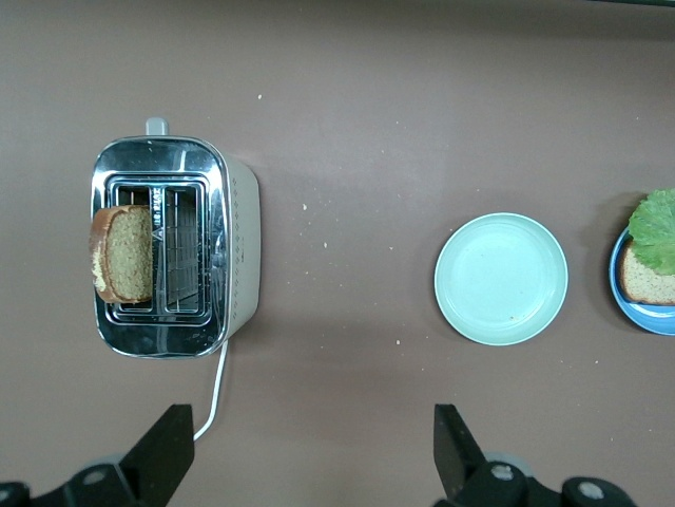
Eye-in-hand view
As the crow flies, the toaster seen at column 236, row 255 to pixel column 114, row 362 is 13.3 inches.
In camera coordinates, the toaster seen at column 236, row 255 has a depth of 18.9 inches.
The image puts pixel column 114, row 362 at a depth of 25.5 inches.
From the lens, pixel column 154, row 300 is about 17.8 inches away.
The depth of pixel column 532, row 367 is 25.1 inches.
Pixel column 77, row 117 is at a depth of 24.4 inches.
